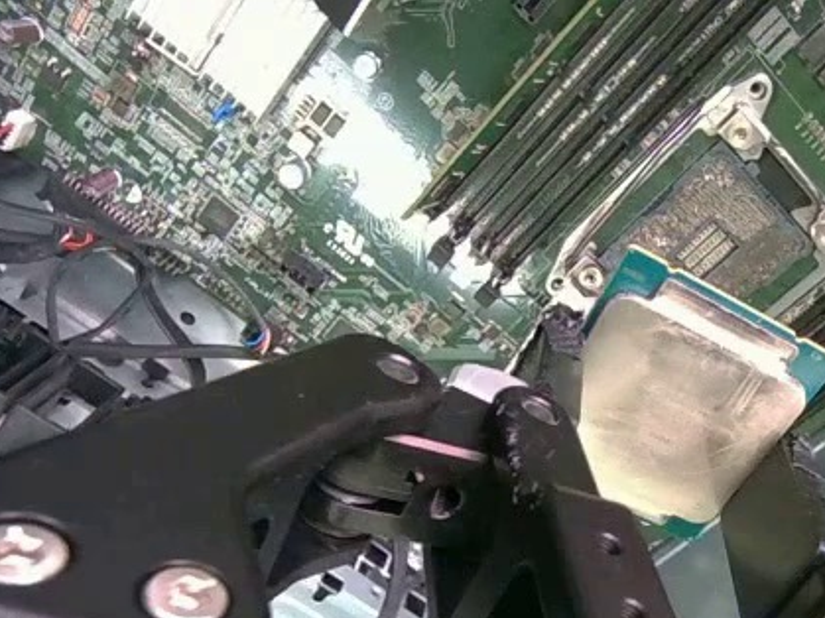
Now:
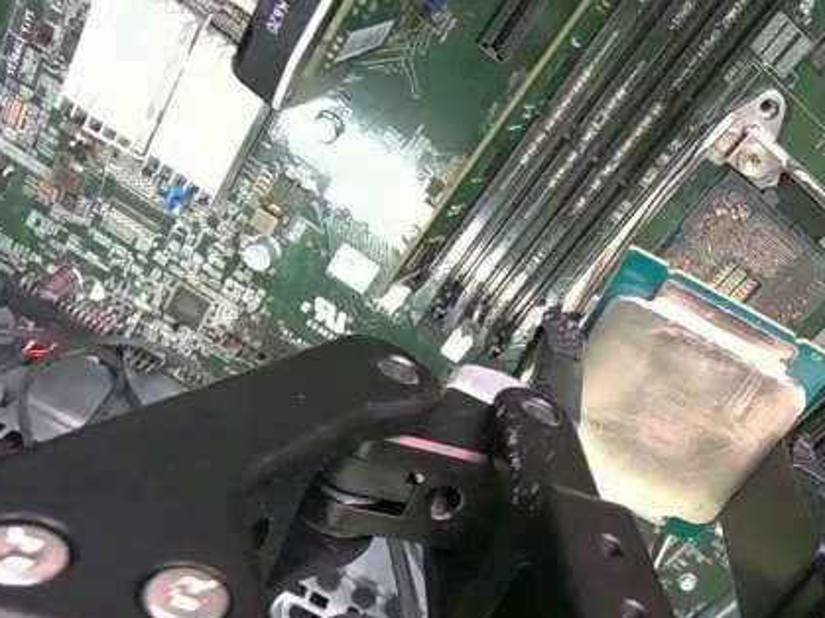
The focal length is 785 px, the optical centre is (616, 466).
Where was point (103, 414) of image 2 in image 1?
[123, 317]
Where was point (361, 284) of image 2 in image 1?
[382, 211]
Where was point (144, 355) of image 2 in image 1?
[171, 259]
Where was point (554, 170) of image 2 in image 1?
[566, 124]
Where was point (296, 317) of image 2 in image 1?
[318, 237]
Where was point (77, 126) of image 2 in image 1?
[140, 39]
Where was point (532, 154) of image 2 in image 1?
[549, 108]
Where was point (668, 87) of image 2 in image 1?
[673, 62]
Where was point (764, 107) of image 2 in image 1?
[754, 88]
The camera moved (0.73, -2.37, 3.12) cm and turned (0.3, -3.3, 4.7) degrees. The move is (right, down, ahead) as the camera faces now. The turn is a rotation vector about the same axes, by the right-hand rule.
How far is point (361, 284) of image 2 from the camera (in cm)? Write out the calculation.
Same point in image 1: (382, 211)
Lens distortion: small
Corrected for the turn = (382, 211) rotated by (-0.3, 3.3, -4.7) degrees = (411, 237)
Shift in x = 411 − 361 = 50 px
Pixels from centre = 411 − 616 = -205 px
Depth = (focal length × move right − pixels from centre × move ahead) ÷ shift = (785 × 0.73 − (-205) × 3.12) ÷ 50 = (573.05 − (-639.6)) ÷ 50 = 1212.65 ÷ 50 = 24.3 cm
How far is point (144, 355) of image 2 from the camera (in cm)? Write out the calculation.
Same point in image 1: (171, 259)
Lens distortion: small
Corrected for the turn = (171, 259) rotated by (-0.3, 3.3, -4.7) degrees = (215, 304)
Shift in x = 215 − 144 = 71 px
Pixels from centre = 215 − 616 = -401 px
Depth = (focal length × move right − pixels from centre × move ahead) ÷ shift = (785 × 0.73 − (-401) × 3.12) ÷ 71 = (573.05 − (-1251.12)) ÷ 71 = 1824.17 ÷ 71 = 25.7 cm
